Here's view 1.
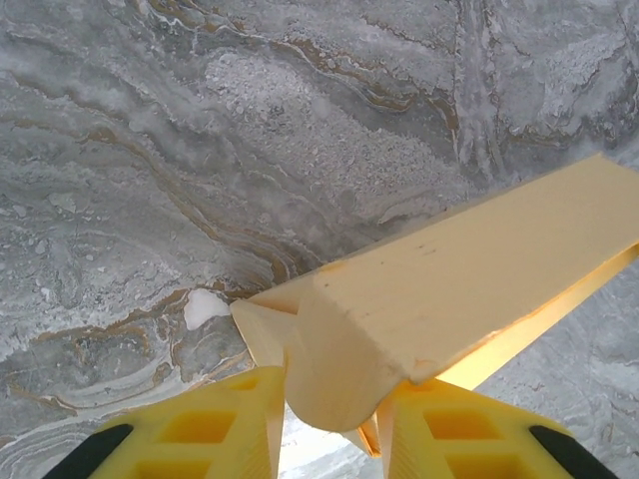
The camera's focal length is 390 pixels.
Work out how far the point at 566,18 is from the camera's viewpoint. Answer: ~33.2 centimeters
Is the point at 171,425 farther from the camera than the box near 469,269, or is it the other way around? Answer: the box near 469,269
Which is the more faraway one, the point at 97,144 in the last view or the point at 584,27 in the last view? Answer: the point at 584,27 in the last view
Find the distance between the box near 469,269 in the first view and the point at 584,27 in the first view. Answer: ~36.5 centimeters
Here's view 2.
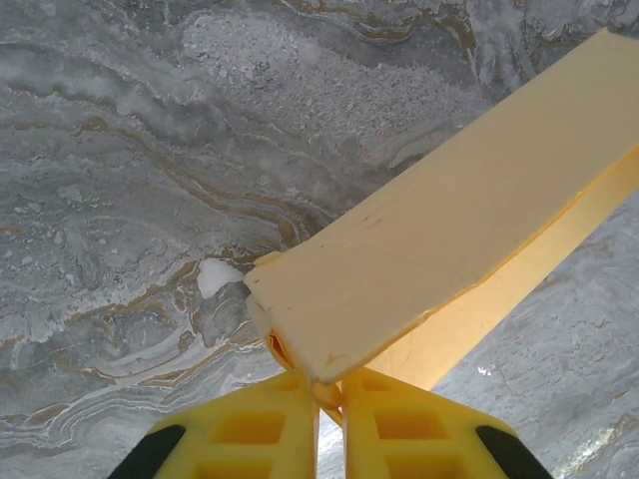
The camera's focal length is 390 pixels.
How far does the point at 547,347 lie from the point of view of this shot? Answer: ~23.6 centimeters
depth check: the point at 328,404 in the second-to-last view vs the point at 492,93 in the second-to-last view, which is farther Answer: the point at 492,93 in the second-to-last view
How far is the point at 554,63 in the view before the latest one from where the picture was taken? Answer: ~31.9 centimeters
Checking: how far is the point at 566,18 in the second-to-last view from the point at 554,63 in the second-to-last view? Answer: ~5.0 centimeters
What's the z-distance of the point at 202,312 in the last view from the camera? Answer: ~19.0 centimeters
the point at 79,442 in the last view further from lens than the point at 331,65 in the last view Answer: no
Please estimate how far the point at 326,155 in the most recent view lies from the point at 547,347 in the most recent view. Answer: ~17.6 centimeters
